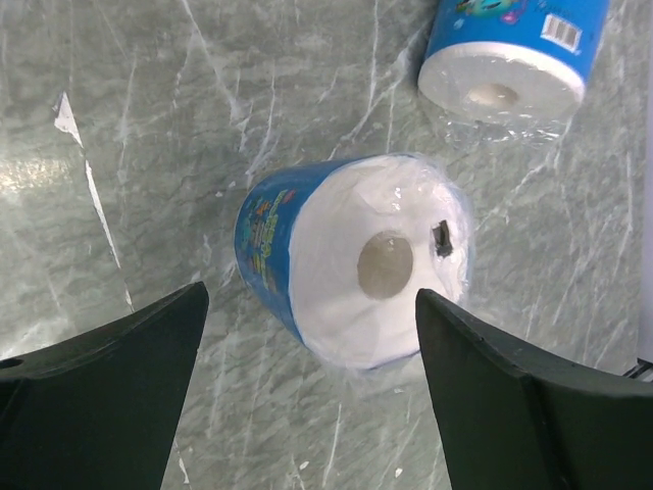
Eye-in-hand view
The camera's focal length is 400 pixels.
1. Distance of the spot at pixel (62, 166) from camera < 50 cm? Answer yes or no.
yes
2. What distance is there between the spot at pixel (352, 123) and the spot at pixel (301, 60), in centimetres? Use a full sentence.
Taking depth into account, the spot at pixel (352, 123) and the spot at pixel (301, 60) are 5.6 cm apart.
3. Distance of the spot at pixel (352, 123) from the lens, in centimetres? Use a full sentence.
Along the camera's viewing axis, the spot at pixel (352, 123) is 29.6 cm out.
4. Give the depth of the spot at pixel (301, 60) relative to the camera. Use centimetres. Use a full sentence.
Measured from the camera, the spot at pixel (301, 60) is 27.0 cm away.
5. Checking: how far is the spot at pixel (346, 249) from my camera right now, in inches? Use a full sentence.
Along the camera's viewing axis, the spot at pixel (346, 249) is 7.4 in out.
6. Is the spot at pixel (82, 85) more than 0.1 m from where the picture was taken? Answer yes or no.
yes
